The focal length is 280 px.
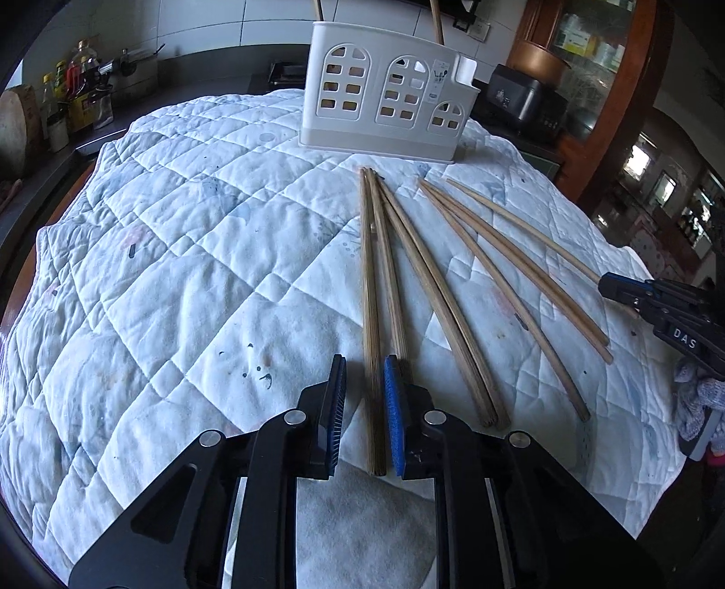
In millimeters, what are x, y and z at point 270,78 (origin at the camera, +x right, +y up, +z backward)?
(-254, 572, -551)

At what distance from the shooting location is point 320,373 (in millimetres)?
122

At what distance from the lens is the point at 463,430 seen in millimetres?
63

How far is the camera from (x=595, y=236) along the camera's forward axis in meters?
0.312

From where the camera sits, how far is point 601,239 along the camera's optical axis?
31.2 cm

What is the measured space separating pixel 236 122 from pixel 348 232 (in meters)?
0.276

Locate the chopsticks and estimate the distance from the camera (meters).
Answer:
[443,290], 0.164 meters

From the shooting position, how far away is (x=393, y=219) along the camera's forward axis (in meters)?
0.201

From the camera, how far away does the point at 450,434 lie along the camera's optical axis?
0.062 m

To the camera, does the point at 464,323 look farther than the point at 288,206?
No

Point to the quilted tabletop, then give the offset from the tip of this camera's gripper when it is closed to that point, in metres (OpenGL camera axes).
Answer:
(181,271), offset (-0.111, 0.048, -0.011)

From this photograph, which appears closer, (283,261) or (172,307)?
(172,307)

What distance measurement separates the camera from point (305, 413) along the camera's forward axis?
0.234 ft

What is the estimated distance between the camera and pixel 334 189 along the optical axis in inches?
8.62

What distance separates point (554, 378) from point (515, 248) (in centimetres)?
11.7

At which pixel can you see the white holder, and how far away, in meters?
(385, 91), 0.224 meters

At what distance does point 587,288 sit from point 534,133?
0.889 metres

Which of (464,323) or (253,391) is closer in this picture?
(253,391)

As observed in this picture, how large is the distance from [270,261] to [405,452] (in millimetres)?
131

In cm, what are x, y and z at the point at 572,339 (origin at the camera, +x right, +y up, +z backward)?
(15.7, -3.5, -16.7)
